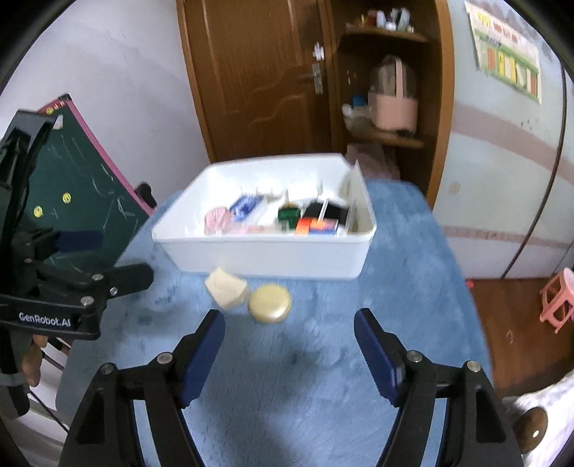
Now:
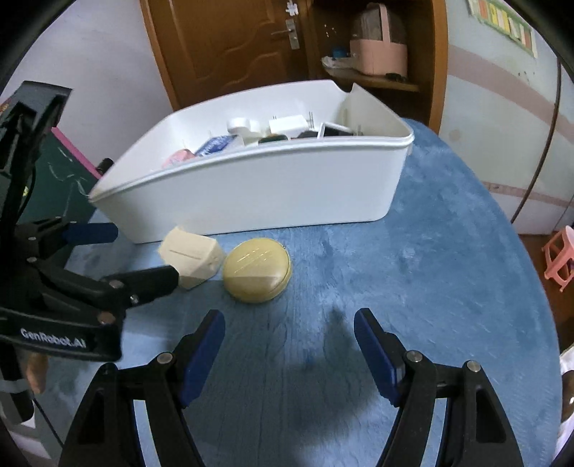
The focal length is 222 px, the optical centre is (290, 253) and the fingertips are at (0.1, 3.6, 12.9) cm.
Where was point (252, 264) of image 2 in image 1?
[267, 301]
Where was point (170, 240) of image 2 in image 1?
[214, 278]
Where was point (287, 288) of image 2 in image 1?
[287, 317]
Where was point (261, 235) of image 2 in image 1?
[275, 282]
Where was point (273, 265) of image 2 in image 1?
[280, 302]
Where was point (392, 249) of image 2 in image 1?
[358, 298]
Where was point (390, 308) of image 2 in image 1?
[349, 337]
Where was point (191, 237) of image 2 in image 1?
[230, 278]
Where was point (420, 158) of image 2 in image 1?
[400, 226]
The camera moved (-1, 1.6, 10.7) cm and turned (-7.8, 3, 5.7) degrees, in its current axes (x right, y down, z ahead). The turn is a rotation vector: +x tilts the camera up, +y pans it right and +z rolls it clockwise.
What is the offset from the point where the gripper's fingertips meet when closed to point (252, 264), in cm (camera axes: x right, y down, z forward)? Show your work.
Same point in image 1: (267, 301)
Lens distortion: small
Corrected for the turn = (267, 301) rotated by (7.8, -3, -5.7) degrees = (259, 273)
Disparity in y = 273 - 264 = 9 px, too small to triangulate
Depth ~ 15.8 cm
Right of the camera = (x - centre x) * depth / focal length = (252 - 290) * 15.8 / 222 = -2.7 cm
Down from the camera = (y - centre y) * depth / focal length = (264 - 253) * 15.8 / 222 = 0.8 cm
Offset = (right, down, depth) - fingertips = (-2.7, 0.8, 15.8) - (0.1, 3.6, 12.9) = (-2.8, -2.8, 2.9) cm
Would closing now pinch that exact spot? no
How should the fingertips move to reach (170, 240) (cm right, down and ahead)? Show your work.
Same point in image 1: (214, 278)
Lens distortion: too large to triangulate
Depth ~ 17.8 cm
Right of the camera ~ -10.8 cm
Down from the camera ~ -1.2 cm
Offset = (right, down, depth) - fingertips = (-10.8, -1.2, 17.8) - (0.1, 3.6, 12.9) = (-10.9, -4.8, 4.9) cm
Would closing now pinch that exact spot? no
